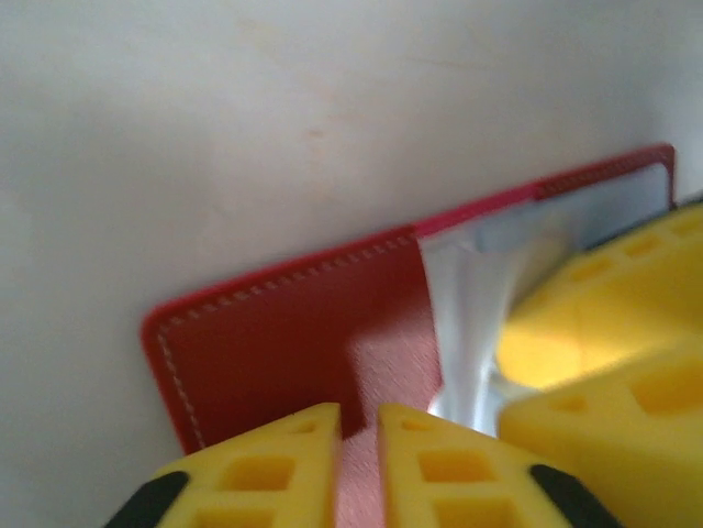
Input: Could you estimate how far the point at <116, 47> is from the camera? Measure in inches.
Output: 2.7 in
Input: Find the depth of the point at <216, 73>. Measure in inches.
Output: 3.0 in
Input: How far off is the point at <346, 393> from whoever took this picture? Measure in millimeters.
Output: 97 mm
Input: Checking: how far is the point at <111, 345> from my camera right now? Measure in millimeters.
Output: 75 mm
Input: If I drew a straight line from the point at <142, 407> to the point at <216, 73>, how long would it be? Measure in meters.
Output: 0.062 m
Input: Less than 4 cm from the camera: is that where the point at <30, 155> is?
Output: no
